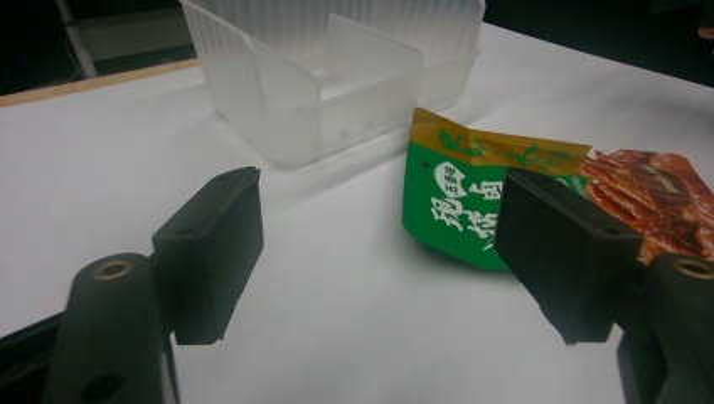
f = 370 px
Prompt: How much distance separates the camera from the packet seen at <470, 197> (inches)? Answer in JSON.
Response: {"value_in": 9.6}

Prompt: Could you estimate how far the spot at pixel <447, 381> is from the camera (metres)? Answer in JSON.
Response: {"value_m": 0.155}

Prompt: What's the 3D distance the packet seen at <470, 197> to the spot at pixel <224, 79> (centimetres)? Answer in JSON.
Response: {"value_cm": 19.3}

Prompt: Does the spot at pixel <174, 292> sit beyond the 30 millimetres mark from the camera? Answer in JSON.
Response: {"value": true}

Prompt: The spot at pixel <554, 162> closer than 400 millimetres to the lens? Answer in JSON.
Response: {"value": true}

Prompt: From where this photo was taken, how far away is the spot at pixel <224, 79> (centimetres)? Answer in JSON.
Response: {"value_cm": 26.3}

